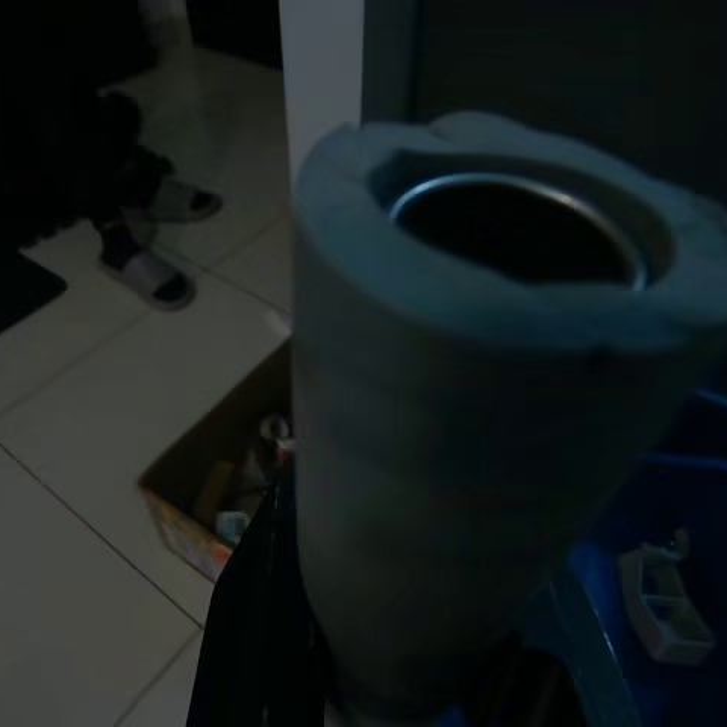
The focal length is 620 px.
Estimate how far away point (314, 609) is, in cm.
6.8
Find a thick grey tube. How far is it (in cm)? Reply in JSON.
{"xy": [480, 400], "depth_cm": 4.2}
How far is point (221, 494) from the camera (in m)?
0.95
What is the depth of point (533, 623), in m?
0.07
